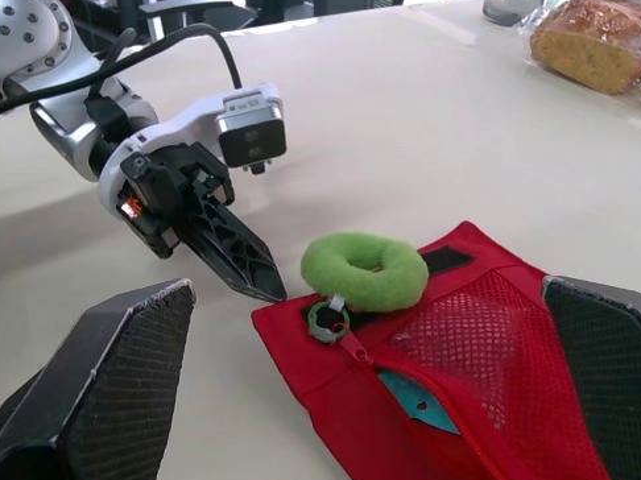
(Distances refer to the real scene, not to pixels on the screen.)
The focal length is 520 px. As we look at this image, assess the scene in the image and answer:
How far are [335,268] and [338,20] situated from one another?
544 millimetres

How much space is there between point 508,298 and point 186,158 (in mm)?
202

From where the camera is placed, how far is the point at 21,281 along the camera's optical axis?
0.320m

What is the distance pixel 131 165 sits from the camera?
0.285 m

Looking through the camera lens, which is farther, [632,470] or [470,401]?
[470,401]

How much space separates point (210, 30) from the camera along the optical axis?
321 mm

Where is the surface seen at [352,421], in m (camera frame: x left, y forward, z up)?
(-0.015, 0.242, -0.086)

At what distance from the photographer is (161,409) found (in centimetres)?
8.1

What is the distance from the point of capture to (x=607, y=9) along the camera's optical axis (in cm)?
52.6

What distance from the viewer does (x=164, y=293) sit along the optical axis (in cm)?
9.0

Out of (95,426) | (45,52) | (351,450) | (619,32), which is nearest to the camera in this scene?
(95,426)

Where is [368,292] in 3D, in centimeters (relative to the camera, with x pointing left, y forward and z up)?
(-2.7, 28.5, -2.9)

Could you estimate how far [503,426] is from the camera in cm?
23.2

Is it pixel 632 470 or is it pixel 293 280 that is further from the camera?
pixel 293 280

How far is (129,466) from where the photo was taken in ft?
0.224

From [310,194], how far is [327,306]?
0.123 meters

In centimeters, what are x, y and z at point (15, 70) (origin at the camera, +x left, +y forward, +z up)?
(18.3, 30.9, 10.2)

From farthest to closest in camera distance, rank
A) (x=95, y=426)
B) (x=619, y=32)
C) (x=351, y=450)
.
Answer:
(x=619, y=32) > (x=351, y=450) > (x=95, y=426)

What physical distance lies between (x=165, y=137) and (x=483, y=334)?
0.210 meters

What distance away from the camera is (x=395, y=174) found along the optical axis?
41.0cm

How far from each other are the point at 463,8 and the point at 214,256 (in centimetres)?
65.2

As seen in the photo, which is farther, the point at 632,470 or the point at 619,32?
the point at 619,32

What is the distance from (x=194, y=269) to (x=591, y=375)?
0.878 feet
